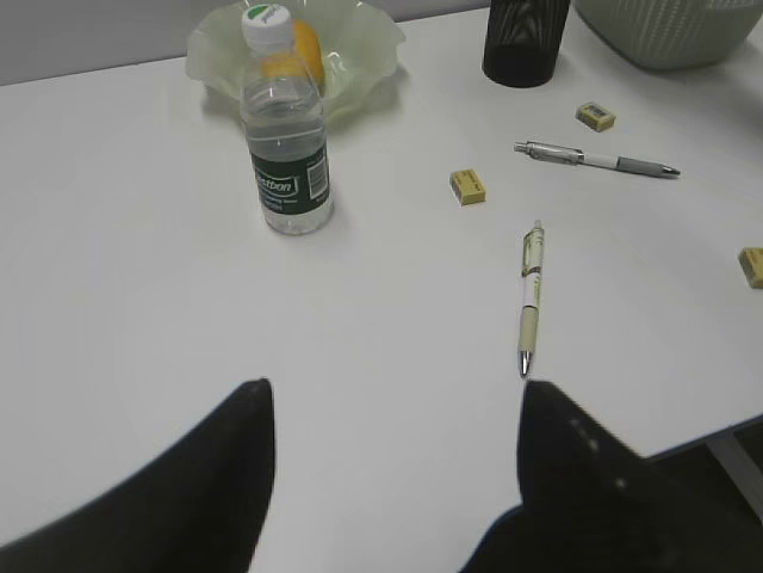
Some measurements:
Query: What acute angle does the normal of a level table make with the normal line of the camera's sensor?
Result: 40 degrees
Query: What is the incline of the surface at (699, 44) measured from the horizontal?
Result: 78 degrees
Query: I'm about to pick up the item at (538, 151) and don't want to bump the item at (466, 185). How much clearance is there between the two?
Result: 0.058 m
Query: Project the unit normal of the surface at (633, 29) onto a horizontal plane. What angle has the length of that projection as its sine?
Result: 85 degrees
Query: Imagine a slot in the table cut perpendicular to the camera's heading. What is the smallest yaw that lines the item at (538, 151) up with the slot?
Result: 17 degrees
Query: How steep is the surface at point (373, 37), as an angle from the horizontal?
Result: 54 degrees
